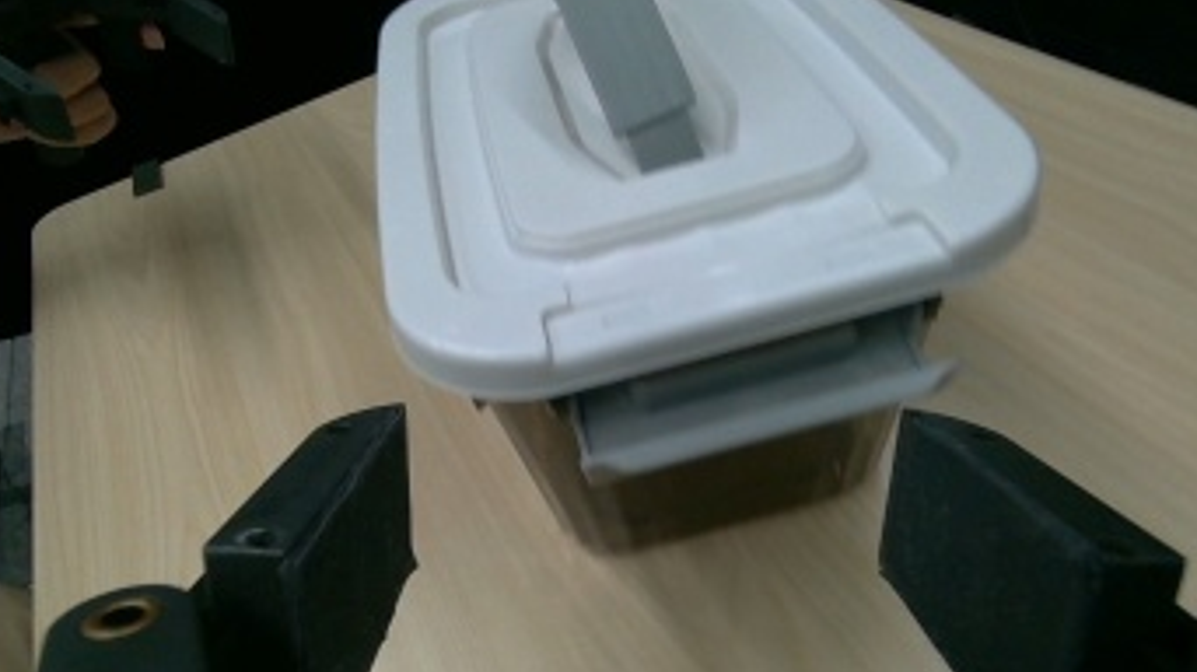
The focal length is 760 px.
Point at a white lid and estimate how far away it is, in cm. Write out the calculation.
Pixel: (582, 271)
Edges: (379, 189), (1034, 189)
Span in the image = 1034 - 379 = 655 px
True span ~ 17.3 cm
Distance from the camera = focal length * true span / span in the image = 760 * 17.3 / 655 = 20.1 cm
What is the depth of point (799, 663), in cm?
24.6
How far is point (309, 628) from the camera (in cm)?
6.9
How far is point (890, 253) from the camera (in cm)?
17.4
